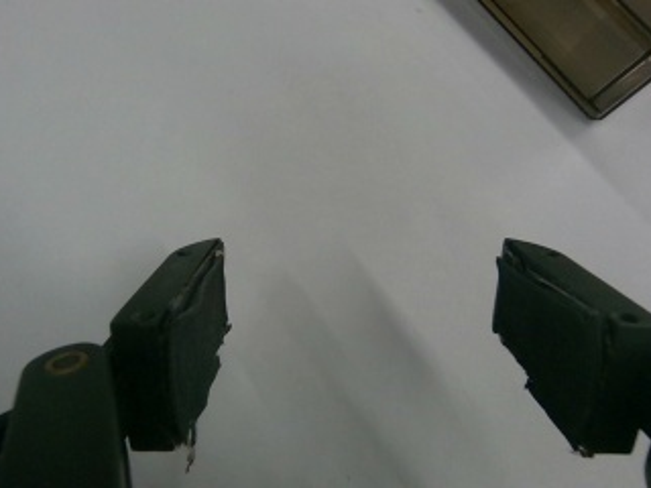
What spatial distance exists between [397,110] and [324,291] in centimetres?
7.7

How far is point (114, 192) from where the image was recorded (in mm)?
125

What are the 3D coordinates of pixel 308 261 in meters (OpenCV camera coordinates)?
(-0.005, 0.005, 0.132)

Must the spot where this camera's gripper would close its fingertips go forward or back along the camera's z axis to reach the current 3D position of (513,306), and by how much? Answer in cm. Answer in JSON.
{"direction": "back", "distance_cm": 2.3}

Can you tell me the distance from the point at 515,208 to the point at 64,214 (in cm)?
14.6

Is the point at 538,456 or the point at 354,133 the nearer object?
the point at 538,456

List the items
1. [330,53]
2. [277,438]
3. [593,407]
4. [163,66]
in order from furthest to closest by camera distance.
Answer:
[330,53]
[163,66]
[277,438]
[593,407]

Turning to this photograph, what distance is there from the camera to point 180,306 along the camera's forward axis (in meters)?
0.069

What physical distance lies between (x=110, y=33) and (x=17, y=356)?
10.4 cm

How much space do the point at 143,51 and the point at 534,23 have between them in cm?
15.7

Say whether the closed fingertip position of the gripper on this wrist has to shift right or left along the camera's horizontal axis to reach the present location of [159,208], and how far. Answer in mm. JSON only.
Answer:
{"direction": "left", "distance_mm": 56}

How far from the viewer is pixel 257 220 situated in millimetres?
133

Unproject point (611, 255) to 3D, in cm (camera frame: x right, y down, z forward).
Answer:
(10.7, 0.4, 16.5)

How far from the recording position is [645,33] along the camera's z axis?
158mm

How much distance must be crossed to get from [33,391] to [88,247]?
0.228 feet

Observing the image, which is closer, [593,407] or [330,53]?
[593,407]

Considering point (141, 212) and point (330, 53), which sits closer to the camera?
point (141, 212)

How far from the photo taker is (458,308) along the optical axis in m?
0.140

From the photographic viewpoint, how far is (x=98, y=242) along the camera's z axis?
0.119m

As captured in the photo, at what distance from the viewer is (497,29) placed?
0.197 meters

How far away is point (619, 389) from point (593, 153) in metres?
0.147

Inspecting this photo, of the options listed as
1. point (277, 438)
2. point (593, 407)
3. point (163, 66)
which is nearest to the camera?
point (593, 407)

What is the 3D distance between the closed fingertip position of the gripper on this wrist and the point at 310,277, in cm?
2.2

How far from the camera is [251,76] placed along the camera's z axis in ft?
0.500

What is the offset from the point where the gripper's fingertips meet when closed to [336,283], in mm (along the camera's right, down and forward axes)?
(-5, 5, 20)

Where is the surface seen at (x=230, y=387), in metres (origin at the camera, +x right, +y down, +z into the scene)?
(-0.024, 0.037, 0.114)

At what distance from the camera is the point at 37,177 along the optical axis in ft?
0.397
